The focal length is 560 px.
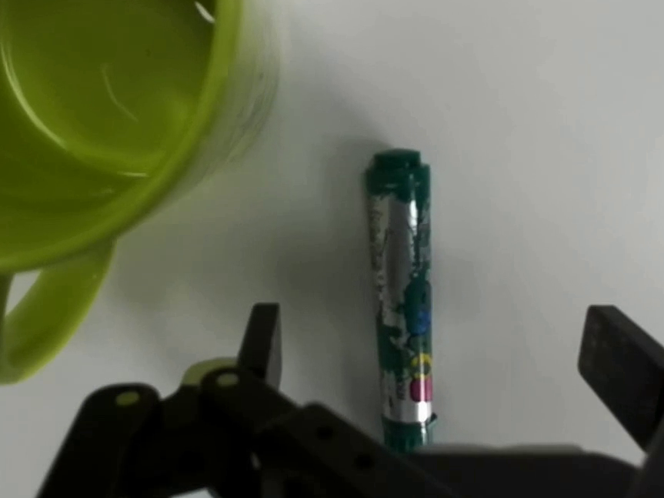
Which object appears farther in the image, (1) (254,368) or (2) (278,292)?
(2) (278,292)

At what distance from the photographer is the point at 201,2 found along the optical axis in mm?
166

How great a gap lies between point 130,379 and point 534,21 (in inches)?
6.93

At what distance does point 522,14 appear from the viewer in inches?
6.79

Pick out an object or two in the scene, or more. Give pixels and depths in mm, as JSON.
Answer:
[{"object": "marker", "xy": [402, 285], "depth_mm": 173}, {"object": "lime-green cup", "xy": [196, 144], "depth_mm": 85}]

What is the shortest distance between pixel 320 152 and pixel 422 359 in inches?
2.90

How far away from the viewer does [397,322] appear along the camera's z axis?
176mm

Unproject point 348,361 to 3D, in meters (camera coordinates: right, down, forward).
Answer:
(0.006, 0.039, 0.196)

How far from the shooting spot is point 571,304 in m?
0.19

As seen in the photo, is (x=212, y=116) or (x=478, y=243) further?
(x=478, y=243)

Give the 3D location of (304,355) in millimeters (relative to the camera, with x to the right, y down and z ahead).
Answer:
(-10, 37, 195)

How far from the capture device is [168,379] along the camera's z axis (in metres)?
0.20

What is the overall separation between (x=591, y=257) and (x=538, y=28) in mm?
76

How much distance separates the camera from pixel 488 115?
0.586ft

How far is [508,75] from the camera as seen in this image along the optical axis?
0.18 meters

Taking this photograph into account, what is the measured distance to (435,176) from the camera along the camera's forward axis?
18.3 cm

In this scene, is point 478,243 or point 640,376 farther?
point 478,243
